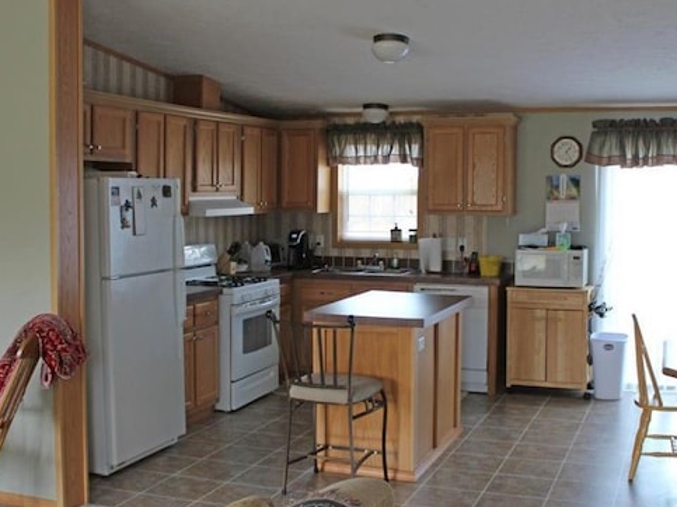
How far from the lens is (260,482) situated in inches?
184

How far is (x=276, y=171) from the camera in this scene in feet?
25.1

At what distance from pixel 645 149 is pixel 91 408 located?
4.51 meters

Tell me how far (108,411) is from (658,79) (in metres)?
4.08

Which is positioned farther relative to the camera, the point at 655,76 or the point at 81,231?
the point at 655,76

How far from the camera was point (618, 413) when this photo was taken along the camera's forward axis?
20.1ft

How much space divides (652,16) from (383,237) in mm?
3750

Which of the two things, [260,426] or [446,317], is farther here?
[260,426]

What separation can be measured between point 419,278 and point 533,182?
4.13 ft

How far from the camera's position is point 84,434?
419cm

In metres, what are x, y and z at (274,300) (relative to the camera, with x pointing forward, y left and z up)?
(6.70, 0.49, -0.36)

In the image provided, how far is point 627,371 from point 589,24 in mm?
3270

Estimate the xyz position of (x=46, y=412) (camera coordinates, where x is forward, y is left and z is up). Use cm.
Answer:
(412, 136, -74)

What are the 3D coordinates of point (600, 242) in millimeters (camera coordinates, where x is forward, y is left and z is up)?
(7000, -2125, 85)

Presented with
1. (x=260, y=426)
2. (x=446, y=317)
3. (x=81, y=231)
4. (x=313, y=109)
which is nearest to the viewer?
(x=81, y=231)

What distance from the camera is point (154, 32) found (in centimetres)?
542

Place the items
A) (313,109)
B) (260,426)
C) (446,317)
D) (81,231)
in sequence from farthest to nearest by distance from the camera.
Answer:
(313,109), (260,426), (446,317), (81,231)

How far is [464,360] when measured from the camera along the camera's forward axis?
269 inches

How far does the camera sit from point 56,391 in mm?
4077

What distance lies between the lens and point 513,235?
7.28m

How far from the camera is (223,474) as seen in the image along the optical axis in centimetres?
480

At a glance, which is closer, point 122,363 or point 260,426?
point 122,363

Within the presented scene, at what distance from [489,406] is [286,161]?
280 cm
